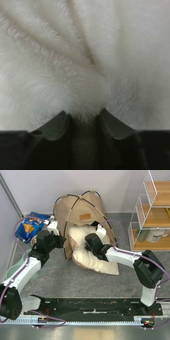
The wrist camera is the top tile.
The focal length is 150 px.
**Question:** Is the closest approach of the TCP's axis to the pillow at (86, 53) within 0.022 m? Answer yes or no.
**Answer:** no

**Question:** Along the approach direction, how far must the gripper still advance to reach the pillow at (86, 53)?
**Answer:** I'd say 0.026 m.

